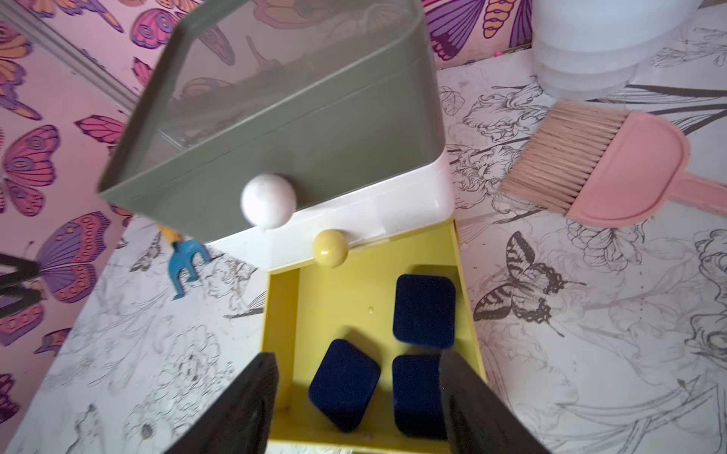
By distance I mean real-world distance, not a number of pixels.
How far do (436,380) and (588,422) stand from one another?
0.346 feet

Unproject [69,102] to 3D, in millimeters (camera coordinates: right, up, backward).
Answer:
(-620, 240, -549)

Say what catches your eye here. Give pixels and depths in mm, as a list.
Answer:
- pulled-out yellow bottom drawer [338, 302]: 297 mm
- pink brush [614, 169]: 234 mm
- white ball knob [268, 199]: 134 mm

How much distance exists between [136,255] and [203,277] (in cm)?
22.6

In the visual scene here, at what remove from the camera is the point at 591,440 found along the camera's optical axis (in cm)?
17.9

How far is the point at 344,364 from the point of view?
23.8cm

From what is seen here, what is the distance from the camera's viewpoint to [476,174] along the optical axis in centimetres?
29.3

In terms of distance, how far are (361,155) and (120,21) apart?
0.628 metres

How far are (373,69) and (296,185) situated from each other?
0.075m

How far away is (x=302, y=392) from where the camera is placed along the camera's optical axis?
27.0 cm

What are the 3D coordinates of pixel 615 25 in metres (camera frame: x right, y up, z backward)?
(0.205, 0.145, -0.202)

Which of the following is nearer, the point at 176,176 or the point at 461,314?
the point at 176,176

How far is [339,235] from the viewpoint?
0.198 meters

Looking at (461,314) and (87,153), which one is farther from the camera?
(87,153)

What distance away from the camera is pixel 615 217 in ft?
0.722

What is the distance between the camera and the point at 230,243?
205 mm

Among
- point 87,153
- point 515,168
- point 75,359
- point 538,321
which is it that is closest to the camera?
point 538,321

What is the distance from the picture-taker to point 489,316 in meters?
0.232
